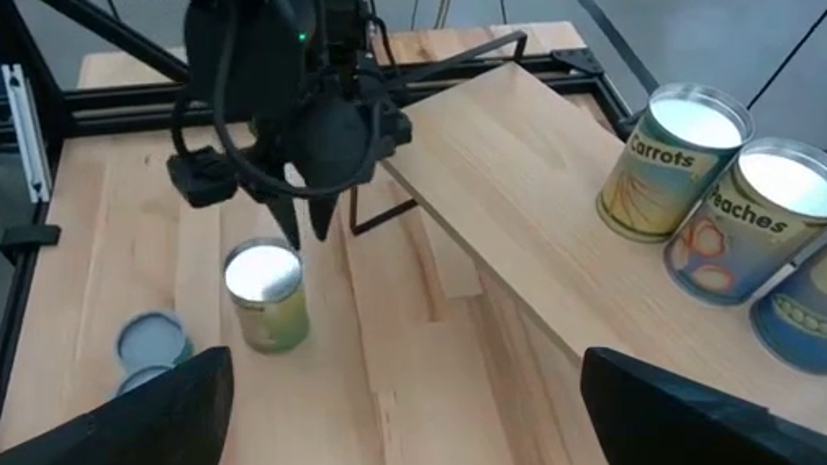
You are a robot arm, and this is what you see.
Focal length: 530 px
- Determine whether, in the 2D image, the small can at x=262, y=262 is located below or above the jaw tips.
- Above
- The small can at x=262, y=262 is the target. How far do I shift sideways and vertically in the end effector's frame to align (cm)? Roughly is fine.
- Left by 10 centimetres and down by 9 centimetres
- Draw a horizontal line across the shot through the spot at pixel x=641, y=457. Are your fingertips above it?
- Yes
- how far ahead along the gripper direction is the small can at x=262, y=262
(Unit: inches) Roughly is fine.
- 13 inches
